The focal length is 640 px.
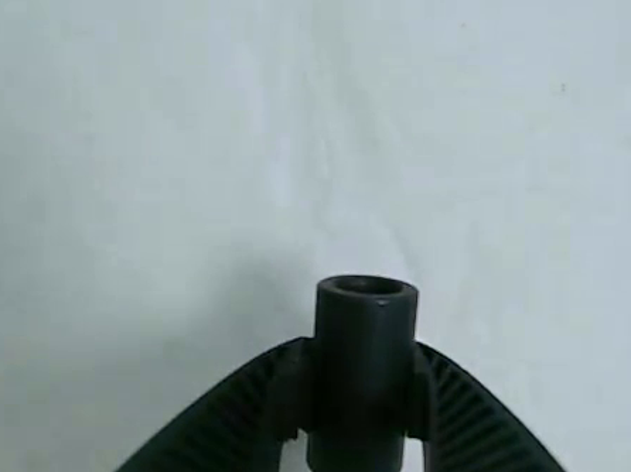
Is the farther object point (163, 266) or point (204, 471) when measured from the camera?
point (163, 266)

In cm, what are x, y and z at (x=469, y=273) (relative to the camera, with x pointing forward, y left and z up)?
(15.3, -3.7, -0.9)

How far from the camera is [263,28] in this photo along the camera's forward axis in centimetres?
17.1

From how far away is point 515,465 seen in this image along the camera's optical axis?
0.091 m

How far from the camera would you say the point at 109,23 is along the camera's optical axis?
0.578 feet

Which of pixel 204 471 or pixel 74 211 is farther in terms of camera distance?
pixel 74 211

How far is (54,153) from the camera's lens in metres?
0.170

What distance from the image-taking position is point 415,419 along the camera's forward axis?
12.1cm

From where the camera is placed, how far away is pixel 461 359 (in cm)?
14.9

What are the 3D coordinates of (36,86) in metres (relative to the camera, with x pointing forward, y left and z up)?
(0.174, 0.071, 0.038)

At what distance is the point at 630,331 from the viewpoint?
0.478ft

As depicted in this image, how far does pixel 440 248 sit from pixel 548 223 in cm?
2.7

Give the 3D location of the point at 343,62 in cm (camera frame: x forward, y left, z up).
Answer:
(16.7, -0.7, 4.5)

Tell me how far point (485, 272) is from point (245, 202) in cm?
6.2

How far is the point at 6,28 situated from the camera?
179 millimetres

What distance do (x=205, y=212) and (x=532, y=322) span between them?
8.5cm

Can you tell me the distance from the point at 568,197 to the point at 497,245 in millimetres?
22

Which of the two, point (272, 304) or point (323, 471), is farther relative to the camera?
point (272, 304)

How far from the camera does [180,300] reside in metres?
0.159

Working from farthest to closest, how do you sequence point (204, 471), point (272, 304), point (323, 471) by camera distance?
point (272, 304), point (323, 471), point (204, 471)

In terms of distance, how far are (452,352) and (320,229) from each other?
4.4 cm

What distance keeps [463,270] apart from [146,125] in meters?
0.088

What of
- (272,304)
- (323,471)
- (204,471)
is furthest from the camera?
(272,304)
